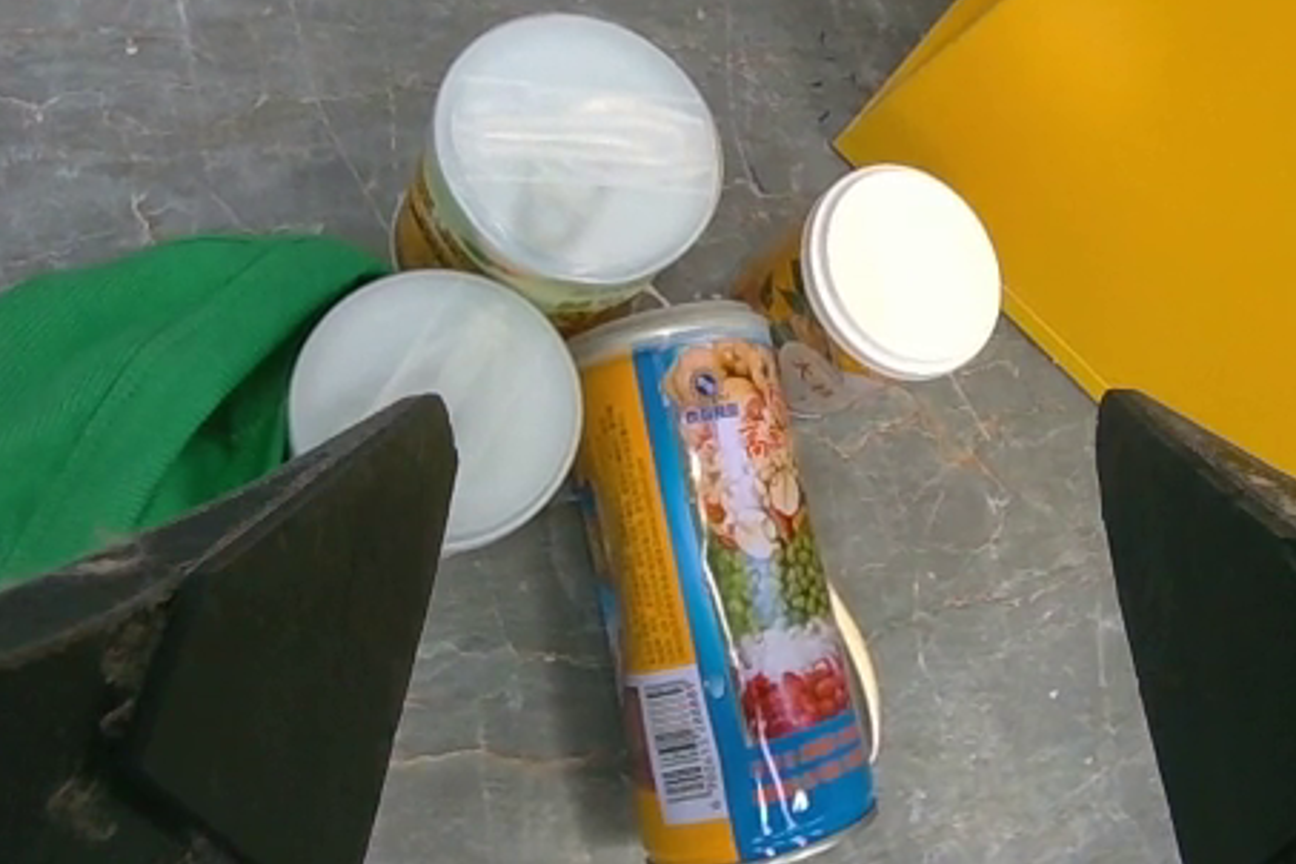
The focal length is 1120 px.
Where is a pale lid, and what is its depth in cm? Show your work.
Position in the image: (447, 333)
Edge pixels: (324, 320), (561, 474)
Size in the image = sqrt((561 - 324)^2 + (474 - 320)^2) = 283 px
Real size: about 6.7 cm
Distance from the camera = focal length * real size / size in the image = 1120 * 6.7 / 283 = 26.5 cm
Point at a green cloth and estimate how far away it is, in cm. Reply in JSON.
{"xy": [113, 396], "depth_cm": 25.7}
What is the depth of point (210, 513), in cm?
10.4
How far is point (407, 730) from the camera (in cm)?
30.1
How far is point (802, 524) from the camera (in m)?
0.31
